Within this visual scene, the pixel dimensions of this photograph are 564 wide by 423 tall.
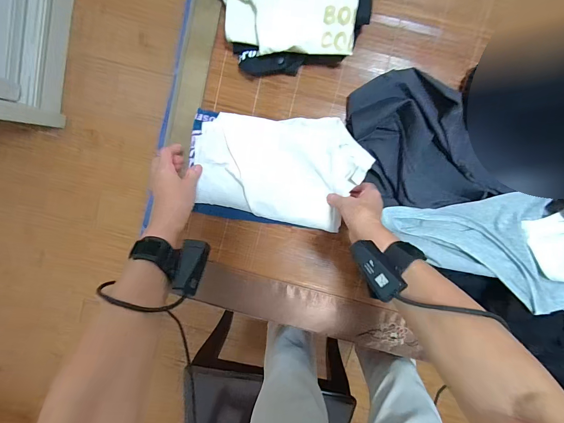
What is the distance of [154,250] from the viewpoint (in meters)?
0.384

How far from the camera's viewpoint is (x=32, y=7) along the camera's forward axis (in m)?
0.959

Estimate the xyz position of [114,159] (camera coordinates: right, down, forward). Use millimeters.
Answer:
(-660, -206, 1202)

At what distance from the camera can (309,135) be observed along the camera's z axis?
514 millimetres

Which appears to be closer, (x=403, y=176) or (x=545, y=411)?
(x=545, y=411)

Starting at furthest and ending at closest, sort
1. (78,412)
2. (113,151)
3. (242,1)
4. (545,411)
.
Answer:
1. (113,151)
2. (242,1)
3. (78,412)
4. (545,411)

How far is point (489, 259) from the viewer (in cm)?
49.3

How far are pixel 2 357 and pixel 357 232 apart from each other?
1723 mm

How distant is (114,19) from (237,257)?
3.427 feet

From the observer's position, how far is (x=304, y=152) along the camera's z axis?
0.519 metres

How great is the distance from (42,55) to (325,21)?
1.045 m

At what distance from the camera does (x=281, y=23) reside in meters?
0.478

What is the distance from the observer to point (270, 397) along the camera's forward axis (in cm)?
54.0

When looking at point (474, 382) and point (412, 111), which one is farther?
point (412, 111)

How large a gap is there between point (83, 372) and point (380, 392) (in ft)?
1.788

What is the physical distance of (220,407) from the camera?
111.2 centimetres

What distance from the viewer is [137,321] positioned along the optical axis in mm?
336

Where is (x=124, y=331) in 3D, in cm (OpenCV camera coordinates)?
(-16.6, 12.6, 32.1)

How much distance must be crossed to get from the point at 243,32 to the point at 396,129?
29.9 cm

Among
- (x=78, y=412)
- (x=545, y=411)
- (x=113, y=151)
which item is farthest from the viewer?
(x=113, y=151)

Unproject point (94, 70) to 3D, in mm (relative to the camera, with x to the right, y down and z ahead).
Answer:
(-676, -507, 1095)

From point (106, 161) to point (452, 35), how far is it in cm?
119.5

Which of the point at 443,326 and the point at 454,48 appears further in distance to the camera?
the point at 454,48
